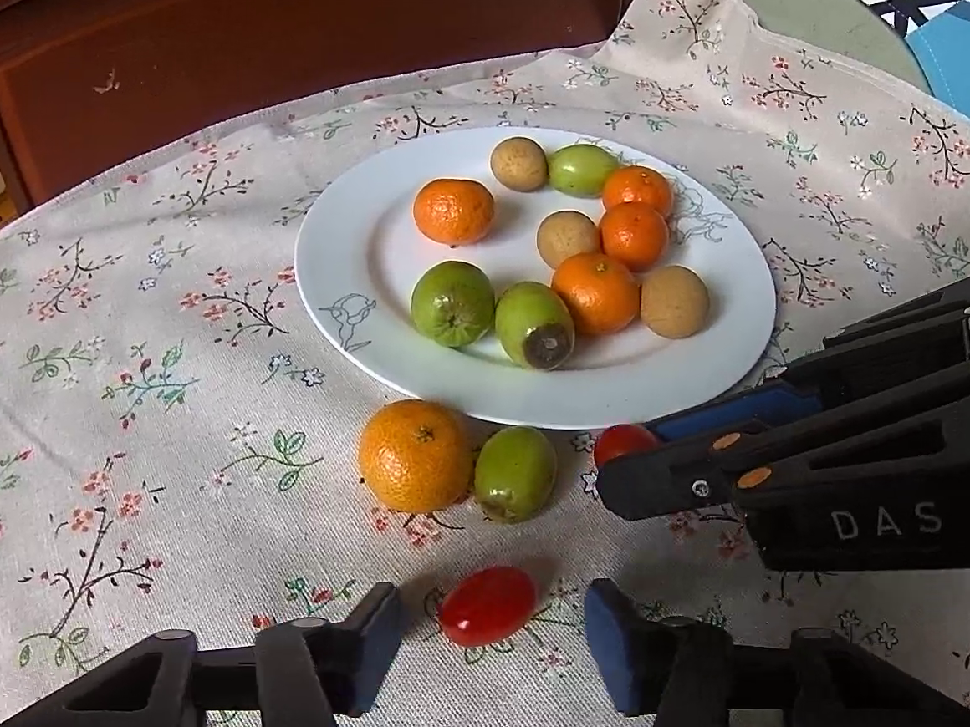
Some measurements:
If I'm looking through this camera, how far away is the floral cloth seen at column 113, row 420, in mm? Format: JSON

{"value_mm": 204}

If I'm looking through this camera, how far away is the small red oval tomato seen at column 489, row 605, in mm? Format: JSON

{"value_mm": 159}

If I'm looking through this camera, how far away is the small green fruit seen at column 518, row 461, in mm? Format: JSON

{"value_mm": 180}

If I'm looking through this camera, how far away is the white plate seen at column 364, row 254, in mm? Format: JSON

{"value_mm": 249}

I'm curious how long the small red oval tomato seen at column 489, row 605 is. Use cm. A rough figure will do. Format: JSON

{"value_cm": 3}

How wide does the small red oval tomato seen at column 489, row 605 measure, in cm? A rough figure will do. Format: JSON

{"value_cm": 2}

